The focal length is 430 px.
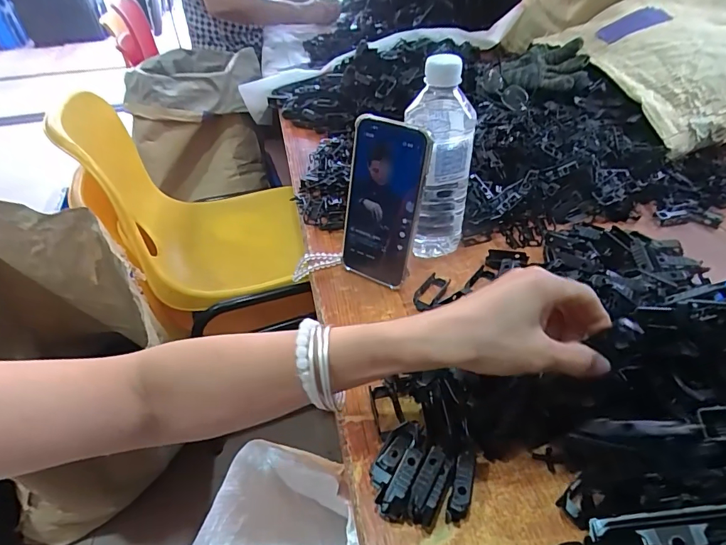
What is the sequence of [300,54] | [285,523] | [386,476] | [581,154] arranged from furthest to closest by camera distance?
[300,54] → [581,154] → [285,523] → [386,476]

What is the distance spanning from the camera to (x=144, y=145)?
103.7cm

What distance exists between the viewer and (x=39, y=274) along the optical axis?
2.023 feet

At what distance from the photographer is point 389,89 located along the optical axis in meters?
0.765

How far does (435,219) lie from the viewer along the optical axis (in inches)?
18.82

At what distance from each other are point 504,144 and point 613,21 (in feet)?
1.157

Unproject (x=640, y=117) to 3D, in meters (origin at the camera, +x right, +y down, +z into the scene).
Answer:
(0.397, -0.222, 0.618)

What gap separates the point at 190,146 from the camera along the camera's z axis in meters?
1.176

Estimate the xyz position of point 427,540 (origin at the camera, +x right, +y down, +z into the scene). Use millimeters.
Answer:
(43, 180, 290)

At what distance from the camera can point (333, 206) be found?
565 mm

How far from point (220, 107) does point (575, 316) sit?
3.074ft

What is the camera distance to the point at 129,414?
272 mm

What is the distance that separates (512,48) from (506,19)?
0.089m

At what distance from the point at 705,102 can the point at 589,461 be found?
0.555 metres

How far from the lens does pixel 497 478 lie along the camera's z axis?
1.046 feet

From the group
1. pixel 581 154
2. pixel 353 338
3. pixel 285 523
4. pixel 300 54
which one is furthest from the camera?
pixel 300 54

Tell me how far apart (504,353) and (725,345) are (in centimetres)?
16.2

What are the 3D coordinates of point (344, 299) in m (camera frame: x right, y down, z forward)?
(-0.021, 0.030, 0.472)

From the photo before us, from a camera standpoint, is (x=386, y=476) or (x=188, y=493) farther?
(x=188, y=493)

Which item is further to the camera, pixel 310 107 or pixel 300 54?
pixel 300 54

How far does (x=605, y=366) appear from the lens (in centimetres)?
26.6

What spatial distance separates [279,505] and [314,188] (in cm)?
40.0

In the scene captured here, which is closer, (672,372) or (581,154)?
(672,372)
